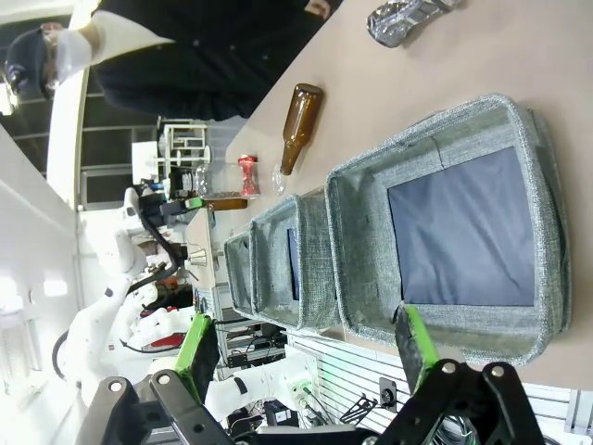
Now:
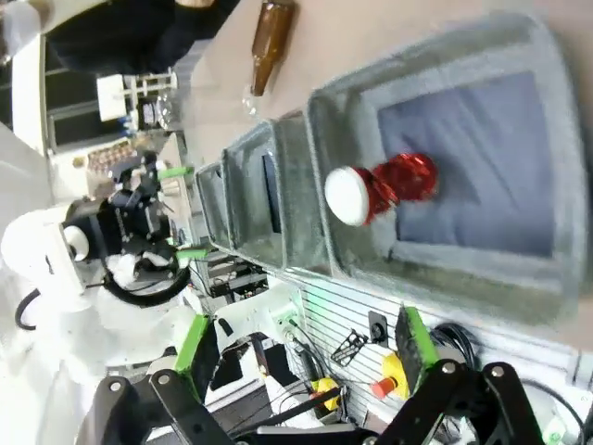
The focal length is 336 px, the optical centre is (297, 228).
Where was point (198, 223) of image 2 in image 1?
[222, 294]
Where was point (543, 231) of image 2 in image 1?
[525, 285]
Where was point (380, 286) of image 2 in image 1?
[384, 340]
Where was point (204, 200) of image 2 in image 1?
[230, 268]
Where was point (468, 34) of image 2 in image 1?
[455, 121]
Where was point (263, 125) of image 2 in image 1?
[289, 201]
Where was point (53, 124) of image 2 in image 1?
[85, 180]
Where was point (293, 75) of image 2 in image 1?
[318, 157]
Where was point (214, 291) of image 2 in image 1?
[231, 361]
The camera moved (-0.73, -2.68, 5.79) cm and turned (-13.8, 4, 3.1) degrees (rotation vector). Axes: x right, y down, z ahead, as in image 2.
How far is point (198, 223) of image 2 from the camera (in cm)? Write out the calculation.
Same point in image 1: (222, 294)
Lens distortion: small
Corrected for the turn = (222, 294) rotated by (13.8, -4, -3.1) degrees = (200, 217)
Shift in y = 217 - 223 = -6 px, too small to triangulate
Depth ≈ 233.6 cm
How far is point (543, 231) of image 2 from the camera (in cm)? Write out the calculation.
Same point in image 1: (525, 285)
Lens distortion: too large to triangulate
Depth ≈ 23.7 cm
